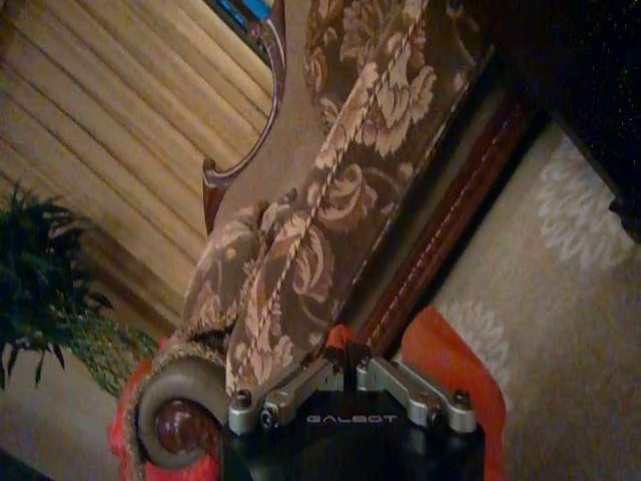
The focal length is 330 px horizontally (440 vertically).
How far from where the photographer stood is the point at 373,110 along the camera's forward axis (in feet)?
2.509

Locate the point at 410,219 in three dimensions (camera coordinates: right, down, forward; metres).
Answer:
(0.238, -0.055, 0.889)

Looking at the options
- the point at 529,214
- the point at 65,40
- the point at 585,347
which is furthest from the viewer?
the point at 65,40

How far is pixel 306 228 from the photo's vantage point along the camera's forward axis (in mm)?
821

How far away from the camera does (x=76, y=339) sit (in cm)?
188.1

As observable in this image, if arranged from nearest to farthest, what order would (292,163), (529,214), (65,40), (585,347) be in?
(585,347) → (529,214) → (292,163) → (65,40)

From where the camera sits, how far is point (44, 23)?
2077mm

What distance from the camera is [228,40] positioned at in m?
2.098

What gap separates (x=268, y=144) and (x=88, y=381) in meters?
1.735

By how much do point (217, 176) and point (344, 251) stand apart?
3.860ft

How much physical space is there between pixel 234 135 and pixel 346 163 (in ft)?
5.385

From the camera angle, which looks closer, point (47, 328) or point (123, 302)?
point (47, 328)

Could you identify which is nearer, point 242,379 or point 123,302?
point 242,379

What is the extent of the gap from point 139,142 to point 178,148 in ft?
0.861

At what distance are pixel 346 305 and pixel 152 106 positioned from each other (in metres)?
1.966

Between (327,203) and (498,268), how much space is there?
0.448 metres

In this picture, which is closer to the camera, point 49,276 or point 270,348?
point 270,348

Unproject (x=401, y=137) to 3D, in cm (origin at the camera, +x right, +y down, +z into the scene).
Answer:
(18.3, -19.1, 75.9)

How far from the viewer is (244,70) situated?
213.9 cm

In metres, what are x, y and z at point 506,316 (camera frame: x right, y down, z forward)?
(0.411, 0.116, 0.725)

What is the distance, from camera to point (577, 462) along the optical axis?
0.488 metres

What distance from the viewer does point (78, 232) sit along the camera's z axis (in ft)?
6.439

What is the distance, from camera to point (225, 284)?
3.283 feet
